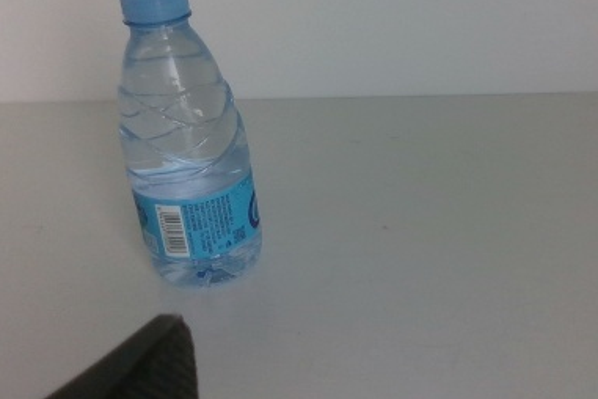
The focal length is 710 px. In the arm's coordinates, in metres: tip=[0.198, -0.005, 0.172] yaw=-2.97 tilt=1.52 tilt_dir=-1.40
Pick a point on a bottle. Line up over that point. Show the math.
Bottle: pixel (182, 140)
Spot straight below the gripper: below the picture
Gap right in the picture: about -0.107 m
Gap up in the picture: about 0.244 m
Picture right, in the arm's axes = (cos(yaw), sin(yaw)) = (cos(-2.97), sin(-2.97)) = (-0.985, -0.171)
Picture up, in the arm's axes = (-sin(yaw), cos(yaw)) = (0.171, -0.985)
Move = gap right * picture right + gap up * picture up = -0.107 * (-0.985, -0.171) + 0.244 * (0.171, -0.985) = (0.147, -0.222) m
New position = tip + move = (0.198, -0.005) + (0.147, -0.222) = (0.345, -0.227) m
Distance to move = sqrt(0.147^2 + (-0.222)^2) = 0.266 m
Lined up already (within 0.02 m)? 0.266 >= 0.02, so no
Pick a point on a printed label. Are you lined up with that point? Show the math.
Printed label: pixel (196, 228)
Spot straight below the gripper: below the picture
Gap right in the picture: about -0.109 m
Gap up in the picture: about 0.245 m
Picture right, in the arm's axes = (cos(yaw), sin(yaw)) = (cos(-2.97), sin(-2.97)) = (-0.985, -0.171)
Picture up, in the arm's axes = (-sin(yaw), cos(yaw)) = (0.171, -0.985)
Move = gap right * picture right + gap up * picture up = -0.109 * (-0.985, -0.171) + 0.245 * (0.171, -0.985) = (0.149, -0.223) m
New position = tip + move = (0.198, -0.005) + (0.149, -0.223) = (0.347, -0.228) m
Distance to move = sqrt(0.149^2 + (-0.223)^2) = 0.268 m
Lined up (within 0.02 m)? 0.268 >= 0.02, so no
